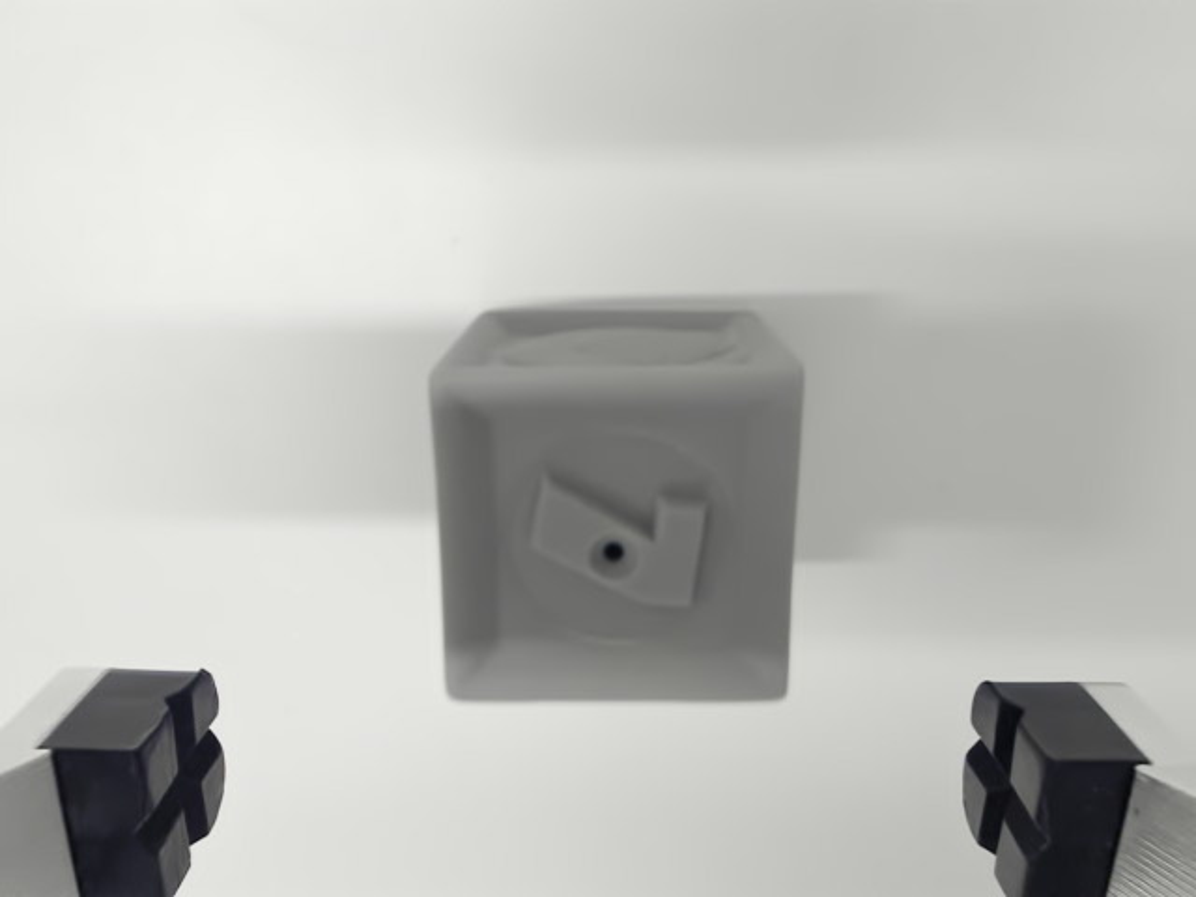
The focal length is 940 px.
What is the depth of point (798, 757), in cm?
21.4
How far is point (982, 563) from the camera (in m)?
0.200
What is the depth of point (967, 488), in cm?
19.6
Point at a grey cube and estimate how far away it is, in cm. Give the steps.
Location: (617, 443)
Edge pixels: (440, 502), (796, 504)
Span in the image = sqrt((796 - 440)**2 + (504 - 502)**2) = 356 px
Actual span ~ 5.4 cm
Distance from the camera = focal length * actual span / span in the image = 940 * 5.4 / 356 = 14.3 cm
